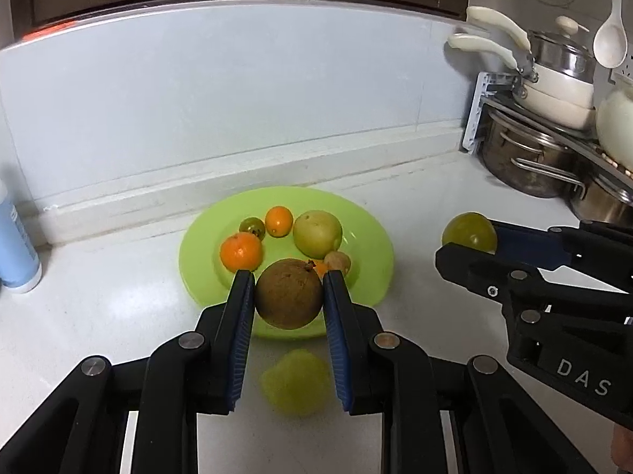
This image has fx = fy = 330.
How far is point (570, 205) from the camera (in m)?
0.441
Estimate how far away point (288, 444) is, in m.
0.187
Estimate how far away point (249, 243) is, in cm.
31.3
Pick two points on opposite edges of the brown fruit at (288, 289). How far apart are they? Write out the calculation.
Physical span ≈ 2.6 cm
Edge pixels: (288, 258), (288, 329)
Span in pixels = 329 − 258 = 71 px
